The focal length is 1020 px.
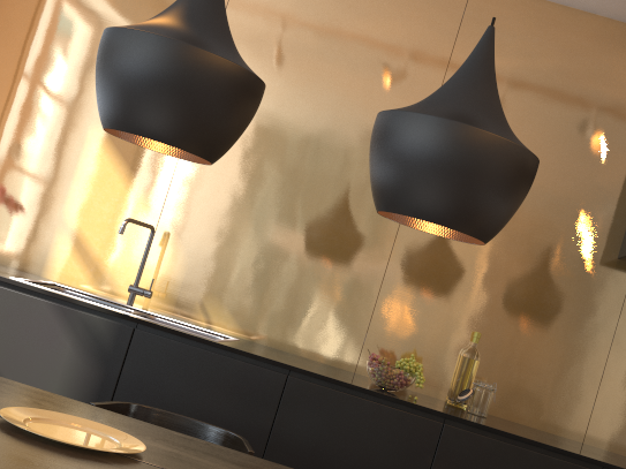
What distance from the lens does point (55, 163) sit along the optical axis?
4857 mm

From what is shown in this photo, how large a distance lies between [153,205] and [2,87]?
0.92m

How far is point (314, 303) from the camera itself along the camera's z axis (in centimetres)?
467

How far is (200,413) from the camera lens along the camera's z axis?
3.97 m

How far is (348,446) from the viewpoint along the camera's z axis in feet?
12.8

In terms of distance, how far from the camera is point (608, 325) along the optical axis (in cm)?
451

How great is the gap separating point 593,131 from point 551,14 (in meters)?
0.58

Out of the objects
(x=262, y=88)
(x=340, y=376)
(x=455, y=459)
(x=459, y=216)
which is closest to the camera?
(x=459, y=216)

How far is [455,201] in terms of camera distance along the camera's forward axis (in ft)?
7.50

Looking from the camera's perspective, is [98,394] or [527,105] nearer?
[98,394]

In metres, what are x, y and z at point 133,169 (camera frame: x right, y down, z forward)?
(-0.83, -0.30, 4.81)

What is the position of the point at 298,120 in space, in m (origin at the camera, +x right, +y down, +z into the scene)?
(-0.07, -0.53, 4.75)

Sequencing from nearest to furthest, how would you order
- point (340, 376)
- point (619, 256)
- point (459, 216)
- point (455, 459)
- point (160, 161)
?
point (459, 216), point (455, 459), point (340, 376), point (619, 256), point (160, 161)

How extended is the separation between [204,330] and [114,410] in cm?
127

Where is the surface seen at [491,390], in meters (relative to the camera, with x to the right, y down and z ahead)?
(0.75, 0.66, 4.25)

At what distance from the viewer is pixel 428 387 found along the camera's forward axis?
4574mm

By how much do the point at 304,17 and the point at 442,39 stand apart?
2.13 ft

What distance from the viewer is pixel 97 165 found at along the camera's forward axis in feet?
15.9

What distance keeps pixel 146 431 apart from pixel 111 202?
6.98 ft

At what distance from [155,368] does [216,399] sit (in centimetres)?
27

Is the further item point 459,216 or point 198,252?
point 198,252

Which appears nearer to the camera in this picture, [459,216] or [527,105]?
[459,216]

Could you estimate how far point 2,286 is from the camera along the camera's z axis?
412cm
